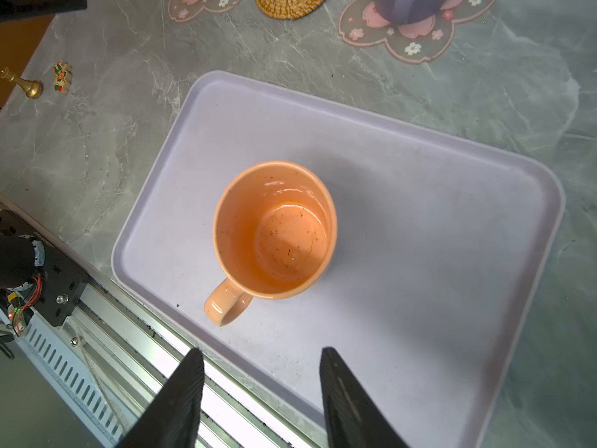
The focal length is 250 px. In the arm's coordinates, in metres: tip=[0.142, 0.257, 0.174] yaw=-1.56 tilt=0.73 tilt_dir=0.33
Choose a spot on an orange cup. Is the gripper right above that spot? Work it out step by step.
Orange cup: at (273, 233)
Where the gripper would land: (308, 313)
Offset right in the picture ≈ -0.031 m
Offset up in the picture ≈ 0.072 m
Picture right, in the arm's axes = (cos(yaw), sin(yaw)) = (cos(-1.56), sin(-1.56)) = (0.011, -1.000)
Picture up, in the arm's axes = (-sin(yaw), cos(yaw)) = (1.000, 0.011)
Move = offset right × picture right + offset up × picture up = -0.031 × (0.011, -1.000) + 0.072 × (1.000, 0.011) = (0.072, 0.032) m
Goal = tip + move = (0.142, 0.257) + (0.072, 0.032) = (0.214, 0.289) m
Distance to move = √(0.072² + 0.032²) = 0.079 m
Lined up (within 0.02 m)? 0.079 ≥ 0.02, so no
